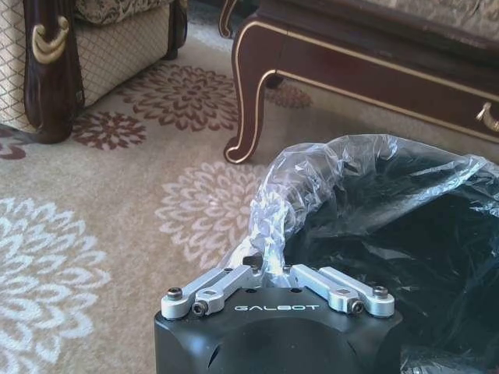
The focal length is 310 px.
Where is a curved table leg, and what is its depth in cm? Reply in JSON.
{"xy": [259, 40], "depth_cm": 73.6}
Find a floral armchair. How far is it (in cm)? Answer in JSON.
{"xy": [68, 51], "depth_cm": 75.8}
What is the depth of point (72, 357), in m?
0.49
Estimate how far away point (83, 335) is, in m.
0.51
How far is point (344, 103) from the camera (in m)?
1.58
